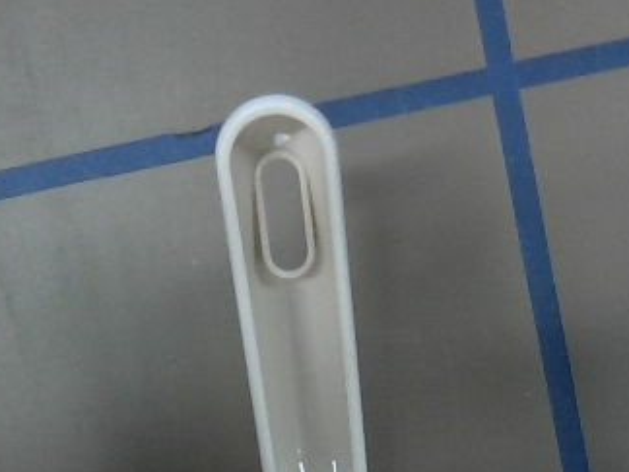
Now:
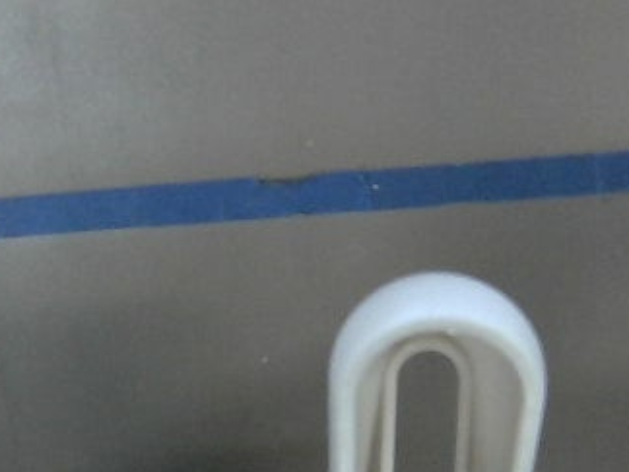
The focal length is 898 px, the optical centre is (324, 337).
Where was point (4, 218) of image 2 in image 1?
[1, 185]
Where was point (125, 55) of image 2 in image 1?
[75, 63]
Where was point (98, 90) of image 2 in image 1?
[59, 88]
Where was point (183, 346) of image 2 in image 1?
[136, 259]
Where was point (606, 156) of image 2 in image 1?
[405, 88]
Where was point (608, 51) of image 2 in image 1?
[394, 21]
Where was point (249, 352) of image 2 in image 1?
[184, 257]
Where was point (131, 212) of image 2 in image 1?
[89, 168]
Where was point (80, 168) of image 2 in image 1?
[51, 142]
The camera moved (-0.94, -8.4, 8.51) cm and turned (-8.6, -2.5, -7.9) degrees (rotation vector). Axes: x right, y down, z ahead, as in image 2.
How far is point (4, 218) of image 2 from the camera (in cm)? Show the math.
Same point in image 1: (1, 185)
Lens distortion: small
Corrected for the turn = (1, 185) rotated by (8.6, 2.5, 7.9) degrees = (66, 3)
Parallax in y = 3 - 218 = -215 px
Pixels from centre = 3 - 337 = -334 px
Depth = (focal length * move down - pixels from centre * move ahead) / parallax = (898 * (-8.4) - (-334) * 8.51) / (-215) = (-7543.2 - (-2842.34)) / (-215) = -4700.86 / (-215) = 21.9 cm
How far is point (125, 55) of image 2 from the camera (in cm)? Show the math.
Same point in image 1: (75, 63)
Lens distortion: small
Corrected for the turn = (75, 63) rotated by (8.6, 2.5, 7.9) degrees = (154, -120)
Parallax in y = -120 - 55 = -175 px
Pixels from centre = -120 - 337 = -457 px
Depth = (focal length * move down - pixels from centre * move ahead) / parallax = (898 * (-8.4) - (-457) * 8.51) / (-175) = (-7543.2 - (-3889.07)) / (-175) = -3654.13 / (-175) = 20.9 cm
